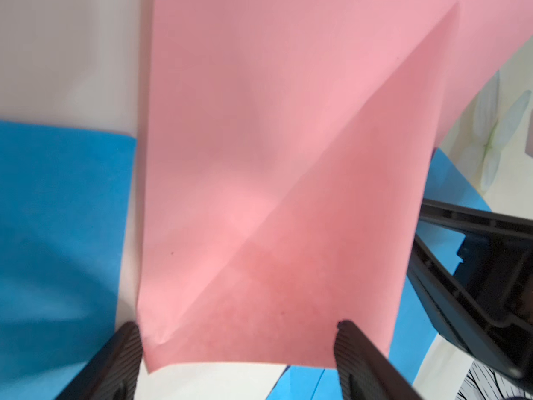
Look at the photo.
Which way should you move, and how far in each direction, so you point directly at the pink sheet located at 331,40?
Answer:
2.6 cm to the right / 8.3 cm up
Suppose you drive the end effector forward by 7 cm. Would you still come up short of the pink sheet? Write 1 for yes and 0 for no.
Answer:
0
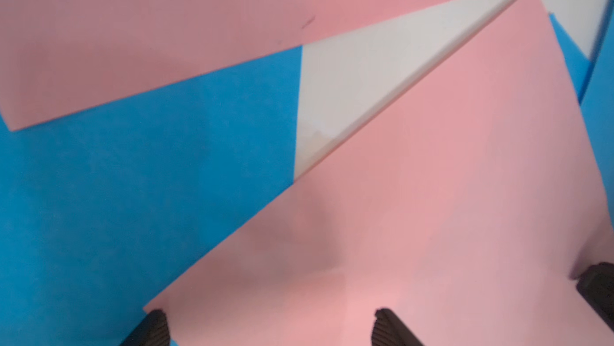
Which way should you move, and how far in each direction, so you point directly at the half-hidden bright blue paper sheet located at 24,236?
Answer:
7.2 cm to the left / 3.1 cm up
